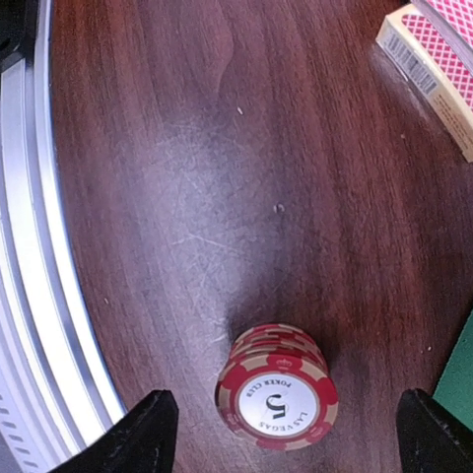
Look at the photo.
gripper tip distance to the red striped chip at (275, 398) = 7mm
